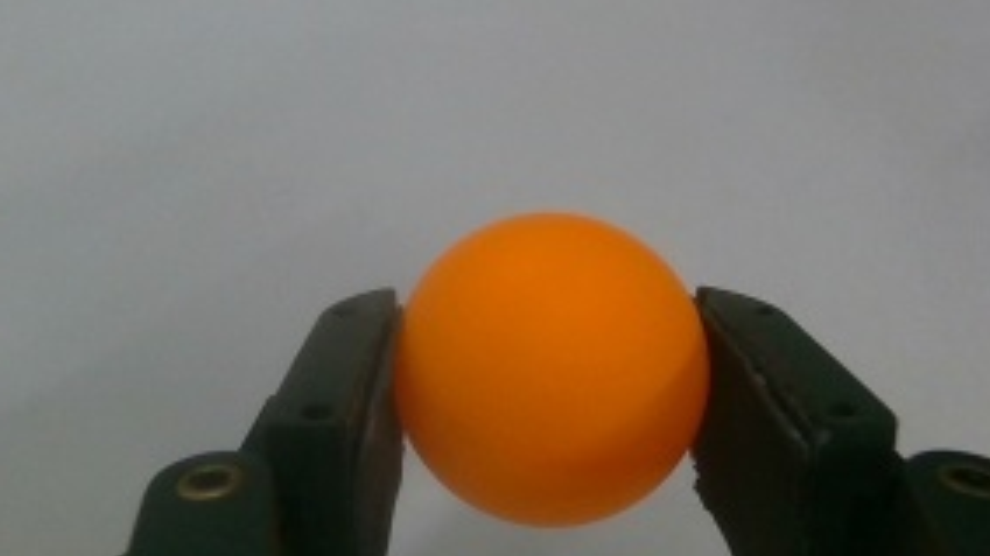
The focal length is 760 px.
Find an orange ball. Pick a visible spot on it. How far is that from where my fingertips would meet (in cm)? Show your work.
Where the fingertips would meet: pixel (537, 355), depth ≈ 11.4 cm
Orange ball: pixel (550, 358), depth ≈ 7.1 cm
Ahead = object depth − fingertip depth = 7.1 − 11.4 = -4.3 cm
Right of the fingertips ≈ -0.2 cm
Down from the fingertips ≈ -0.2 cm
Distance = √(ahead² + right² + down²) = √((-4.3)² + (-0.2)² + (-0.2)²) = 4.3 cm
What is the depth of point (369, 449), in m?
0.077
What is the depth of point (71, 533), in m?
0.152
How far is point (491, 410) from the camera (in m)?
0.076
